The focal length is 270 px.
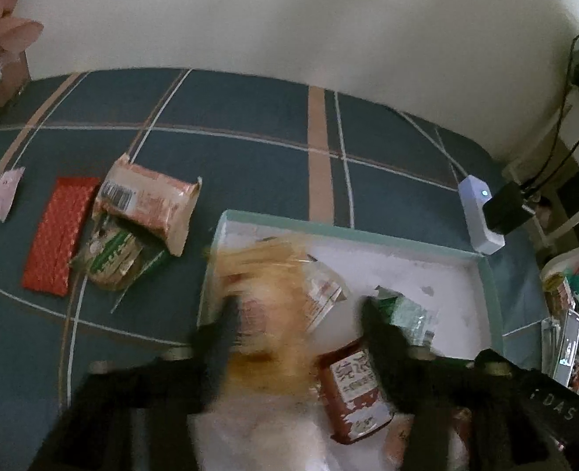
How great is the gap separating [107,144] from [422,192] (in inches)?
15.74

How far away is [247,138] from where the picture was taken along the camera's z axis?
0.969ft

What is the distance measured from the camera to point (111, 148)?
24.8 cm

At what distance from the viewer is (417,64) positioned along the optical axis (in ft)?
1.129

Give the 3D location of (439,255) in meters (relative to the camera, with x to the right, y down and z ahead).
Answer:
(0.162, 0.022, 0.258)

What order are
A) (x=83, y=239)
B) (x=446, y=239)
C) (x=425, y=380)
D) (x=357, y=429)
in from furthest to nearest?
(x=446, y=239) → (x=83, y=239) → (x=357, y=429) → (x=425, y=380)

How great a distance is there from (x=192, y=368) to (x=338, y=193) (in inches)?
9.72

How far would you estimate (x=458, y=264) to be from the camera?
270 millimetres

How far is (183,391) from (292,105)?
0.365 m

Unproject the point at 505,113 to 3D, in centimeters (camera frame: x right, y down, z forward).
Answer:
(45.4, -25.7, 38.8)

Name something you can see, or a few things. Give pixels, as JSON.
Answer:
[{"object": "blurred yellow-orange clear-wrapped snack bag", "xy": [268, 309]}]

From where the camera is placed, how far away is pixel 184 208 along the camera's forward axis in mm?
204

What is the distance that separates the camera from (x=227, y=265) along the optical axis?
16.3 centimetres

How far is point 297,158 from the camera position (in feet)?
0.973

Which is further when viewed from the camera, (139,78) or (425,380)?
(139,78)

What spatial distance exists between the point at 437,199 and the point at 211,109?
32.4cm

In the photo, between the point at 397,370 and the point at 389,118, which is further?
the point at 389,118

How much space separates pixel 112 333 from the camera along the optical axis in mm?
168
